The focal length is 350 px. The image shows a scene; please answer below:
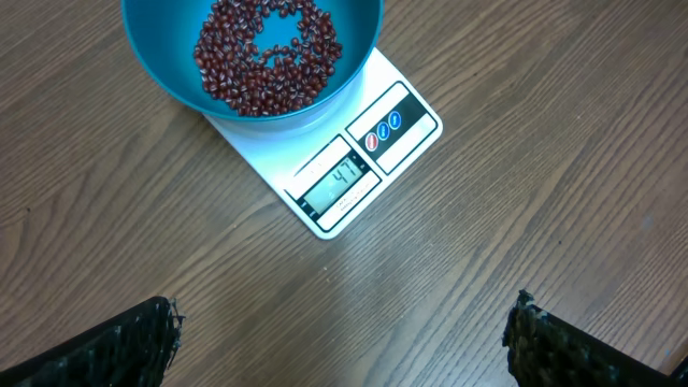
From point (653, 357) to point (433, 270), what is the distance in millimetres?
221

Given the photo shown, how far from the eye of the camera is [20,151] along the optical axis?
0.302 m

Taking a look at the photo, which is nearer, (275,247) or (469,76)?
(275,247)

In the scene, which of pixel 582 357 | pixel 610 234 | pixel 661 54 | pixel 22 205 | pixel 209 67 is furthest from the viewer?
pixel 661 54

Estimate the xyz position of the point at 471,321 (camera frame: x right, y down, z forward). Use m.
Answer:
(0.113, 0.115, 0.312)

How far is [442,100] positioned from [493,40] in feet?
0.278

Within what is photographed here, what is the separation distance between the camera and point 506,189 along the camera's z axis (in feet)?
1.078

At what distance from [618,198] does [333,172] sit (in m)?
0.278

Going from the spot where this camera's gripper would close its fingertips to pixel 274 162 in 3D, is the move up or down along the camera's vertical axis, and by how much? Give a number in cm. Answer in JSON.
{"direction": "up", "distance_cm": 6.0}

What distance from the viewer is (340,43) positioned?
28.7 cm

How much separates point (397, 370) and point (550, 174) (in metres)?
0.232

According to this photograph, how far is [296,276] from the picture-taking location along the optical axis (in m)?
0.306

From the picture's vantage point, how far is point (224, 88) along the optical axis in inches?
10.78

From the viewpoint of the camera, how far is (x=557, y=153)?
336 millimetres

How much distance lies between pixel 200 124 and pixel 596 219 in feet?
1.254

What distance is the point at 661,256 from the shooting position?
1.089 feet

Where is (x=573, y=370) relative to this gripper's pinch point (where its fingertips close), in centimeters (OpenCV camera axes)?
(4.7, 0.2, -2.5)

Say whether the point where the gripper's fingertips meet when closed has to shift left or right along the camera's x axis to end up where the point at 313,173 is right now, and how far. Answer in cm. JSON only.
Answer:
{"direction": "left", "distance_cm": 2.6}

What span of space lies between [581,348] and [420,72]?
306 mm

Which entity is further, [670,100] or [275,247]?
[670,100]

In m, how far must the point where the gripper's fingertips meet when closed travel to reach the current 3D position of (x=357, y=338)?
0.228

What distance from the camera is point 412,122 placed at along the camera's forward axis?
0.311 metres

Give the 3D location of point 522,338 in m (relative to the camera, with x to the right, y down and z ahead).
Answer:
(0.046, 0.037, 0.090)

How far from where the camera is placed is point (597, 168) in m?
0.337

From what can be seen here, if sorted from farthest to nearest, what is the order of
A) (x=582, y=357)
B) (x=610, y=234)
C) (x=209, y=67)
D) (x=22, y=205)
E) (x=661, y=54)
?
(x=661, y=54) > (x=610, y=234) > (x=22, y=205) > (x=209, y=67) > (x=582, y=357)

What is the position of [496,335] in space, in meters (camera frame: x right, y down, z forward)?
(0.136, 0.128, 0.312)

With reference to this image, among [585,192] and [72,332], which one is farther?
[585,192]
